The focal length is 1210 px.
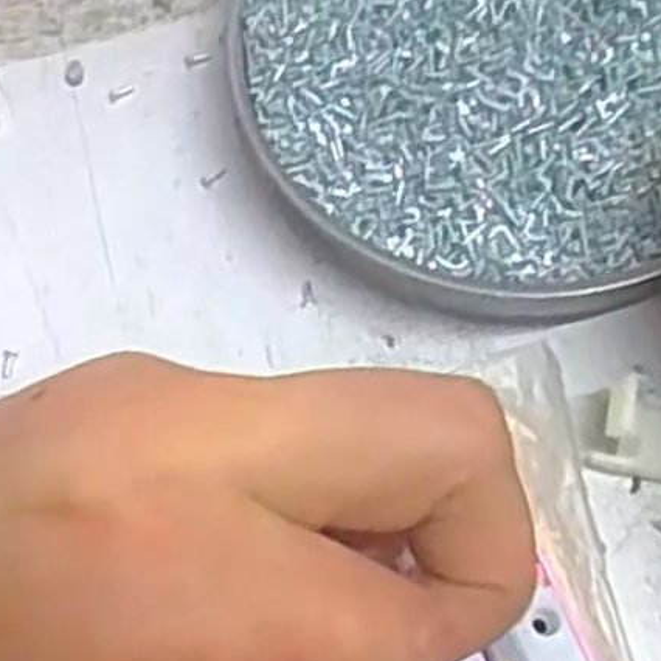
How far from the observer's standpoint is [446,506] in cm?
17.2

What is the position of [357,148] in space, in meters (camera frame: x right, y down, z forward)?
(0.006, -0.043, 0.286)

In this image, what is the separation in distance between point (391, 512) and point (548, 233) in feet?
0.398

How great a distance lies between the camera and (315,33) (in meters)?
0.292

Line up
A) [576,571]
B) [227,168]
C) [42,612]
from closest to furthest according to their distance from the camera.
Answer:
[42,612]
[576,571]
[227,168]

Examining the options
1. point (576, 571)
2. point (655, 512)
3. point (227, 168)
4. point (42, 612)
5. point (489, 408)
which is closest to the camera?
point (42, 612)

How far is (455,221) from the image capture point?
10.91 inches

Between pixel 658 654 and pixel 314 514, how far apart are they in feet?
0.397

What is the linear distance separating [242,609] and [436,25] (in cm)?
18.3

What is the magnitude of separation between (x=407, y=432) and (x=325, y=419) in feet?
0.038

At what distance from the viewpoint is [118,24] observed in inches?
12.70

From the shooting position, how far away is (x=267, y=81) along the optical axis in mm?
289

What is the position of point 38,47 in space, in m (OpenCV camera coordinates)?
(-0.079, -0.076, 0.322)

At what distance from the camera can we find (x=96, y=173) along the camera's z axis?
30.6 cm

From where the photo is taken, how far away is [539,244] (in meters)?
0.274

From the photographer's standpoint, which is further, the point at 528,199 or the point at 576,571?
the point at 528,199

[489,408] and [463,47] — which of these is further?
[463,47]

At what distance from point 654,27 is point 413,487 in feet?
0.542

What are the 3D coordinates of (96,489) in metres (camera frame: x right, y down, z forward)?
(-0.030, 0.020, 0.152)

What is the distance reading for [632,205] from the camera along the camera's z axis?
0.888ft

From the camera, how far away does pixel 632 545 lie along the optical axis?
265 mm

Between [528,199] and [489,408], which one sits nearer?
[489,408]

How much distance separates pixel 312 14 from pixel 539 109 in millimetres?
59
